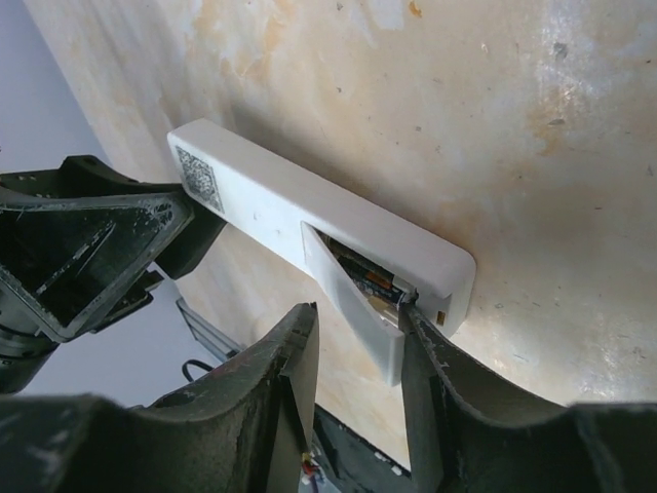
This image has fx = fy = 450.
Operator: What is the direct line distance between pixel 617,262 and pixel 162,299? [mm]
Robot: 683
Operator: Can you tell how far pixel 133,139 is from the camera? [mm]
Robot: 420
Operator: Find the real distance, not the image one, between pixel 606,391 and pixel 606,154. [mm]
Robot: 70
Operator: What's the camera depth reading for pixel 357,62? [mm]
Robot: 137
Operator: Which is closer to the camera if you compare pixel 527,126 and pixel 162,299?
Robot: pixel 527,126
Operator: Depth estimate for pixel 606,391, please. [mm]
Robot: 118
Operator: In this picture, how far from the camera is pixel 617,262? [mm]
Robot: 98
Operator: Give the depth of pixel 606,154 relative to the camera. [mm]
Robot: 89
